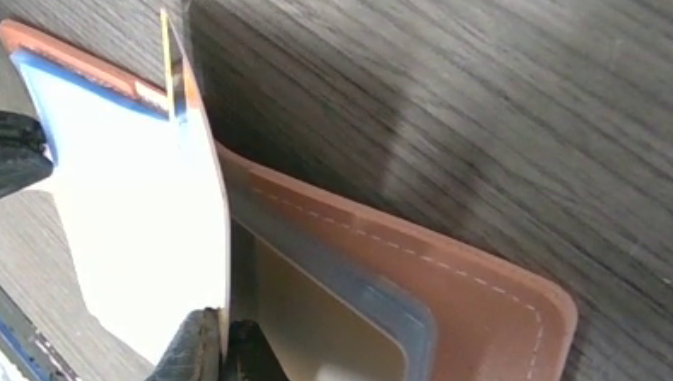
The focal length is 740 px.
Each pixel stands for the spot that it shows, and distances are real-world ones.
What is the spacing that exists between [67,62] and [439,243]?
104 millimetres

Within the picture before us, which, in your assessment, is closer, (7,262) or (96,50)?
(96,50)

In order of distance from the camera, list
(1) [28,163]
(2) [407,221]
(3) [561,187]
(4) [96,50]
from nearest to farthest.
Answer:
(3) [561,187] → (2) [407,221] → (4) [96,50] → (1) [28,163]

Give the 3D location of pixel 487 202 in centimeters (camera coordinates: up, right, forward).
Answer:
(-0.2, 2.1, 10.7)

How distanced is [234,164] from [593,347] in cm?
6.9

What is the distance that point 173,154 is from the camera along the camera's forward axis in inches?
6.00

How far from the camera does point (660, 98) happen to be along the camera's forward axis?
8.3 centimetres

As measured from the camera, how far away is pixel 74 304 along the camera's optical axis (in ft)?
0.945

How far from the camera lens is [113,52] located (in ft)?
0.522

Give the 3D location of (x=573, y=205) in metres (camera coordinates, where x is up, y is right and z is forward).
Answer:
(-0.002, 0.029, 0.097)

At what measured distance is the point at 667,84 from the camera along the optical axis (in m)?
0.081

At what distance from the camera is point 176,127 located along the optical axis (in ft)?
0.473

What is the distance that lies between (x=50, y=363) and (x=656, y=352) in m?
0.357

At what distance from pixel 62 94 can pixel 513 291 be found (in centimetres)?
11.8

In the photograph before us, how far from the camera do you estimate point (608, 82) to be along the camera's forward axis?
3.36 inches

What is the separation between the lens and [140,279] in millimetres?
196

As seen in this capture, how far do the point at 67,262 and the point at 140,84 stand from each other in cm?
13.6

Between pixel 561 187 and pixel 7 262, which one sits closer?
pixel 561 187

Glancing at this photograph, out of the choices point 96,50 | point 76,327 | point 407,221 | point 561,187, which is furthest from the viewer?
point 76,327

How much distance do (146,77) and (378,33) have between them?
6.7 cm

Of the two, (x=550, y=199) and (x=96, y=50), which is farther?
(x=96, y=50)

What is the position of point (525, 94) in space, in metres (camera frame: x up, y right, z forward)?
(0.011, 0.022, 0.093)

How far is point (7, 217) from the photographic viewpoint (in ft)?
0.965
